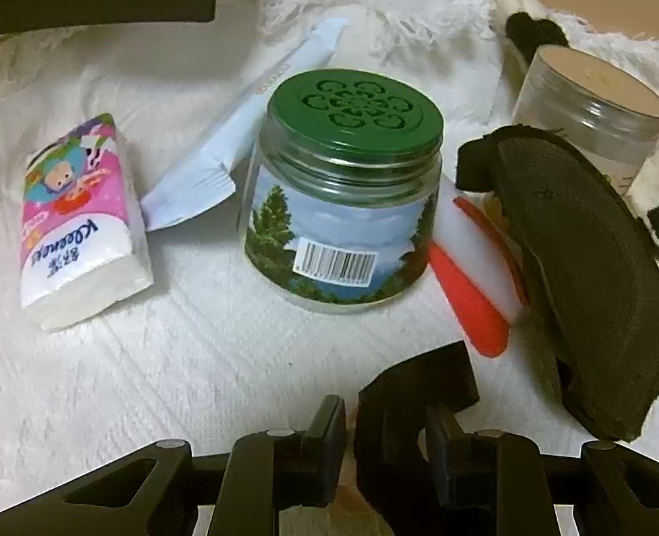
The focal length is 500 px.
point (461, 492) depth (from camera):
3.6 in
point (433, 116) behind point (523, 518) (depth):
4.4 in
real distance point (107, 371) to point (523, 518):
6.3 in
